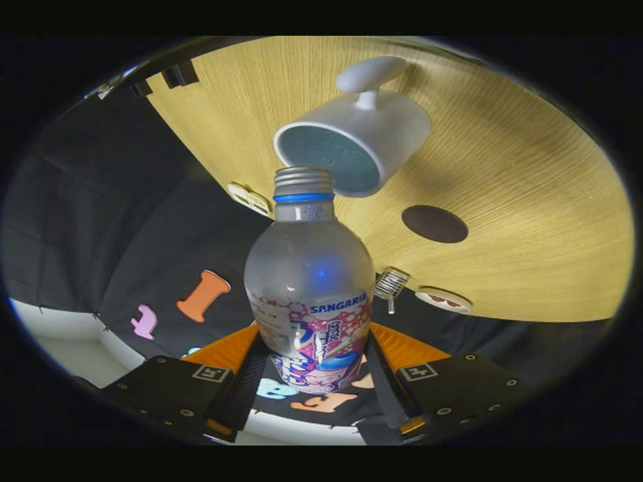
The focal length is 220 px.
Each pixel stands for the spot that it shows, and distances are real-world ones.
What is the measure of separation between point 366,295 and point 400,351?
0.040m

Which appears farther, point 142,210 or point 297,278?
point 142,210

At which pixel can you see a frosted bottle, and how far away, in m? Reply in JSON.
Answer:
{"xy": [309, 281], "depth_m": 0.083}

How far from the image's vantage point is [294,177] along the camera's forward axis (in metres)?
0.088

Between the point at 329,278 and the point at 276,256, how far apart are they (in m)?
0.023

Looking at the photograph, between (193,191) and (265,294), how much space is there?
812mm

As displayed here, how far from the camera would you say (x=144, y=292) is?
640 mm

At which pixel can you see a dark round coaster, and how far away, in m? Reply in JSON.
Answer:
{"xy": [435, 223], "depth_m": 0.224}

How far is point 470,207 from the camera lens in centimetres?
16.5

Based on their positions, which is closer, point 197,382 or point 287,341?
point 197,382

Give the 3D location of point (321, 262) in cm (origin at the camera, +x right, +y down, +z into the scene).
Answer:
(0.0, 0.9, 8.5)

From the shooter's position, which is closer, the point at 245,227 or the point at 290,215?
the point at 290,215

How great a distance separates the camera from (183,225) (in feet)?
2.275

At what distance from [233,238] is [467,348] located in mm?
1166

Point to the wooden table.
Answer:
(518, 201)

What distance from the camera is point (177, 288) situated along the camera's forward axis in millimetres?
666

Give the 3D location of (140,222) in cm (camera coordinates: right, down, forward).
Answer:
(-72.0, -9.6, 65.7)

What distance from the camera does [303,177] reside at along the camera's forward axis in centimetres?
8.8

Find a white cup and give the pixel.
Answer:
[370,133]

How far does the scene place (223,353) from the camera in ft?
0.291

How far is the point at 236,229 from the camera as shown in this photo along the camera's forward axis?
2.371 ft
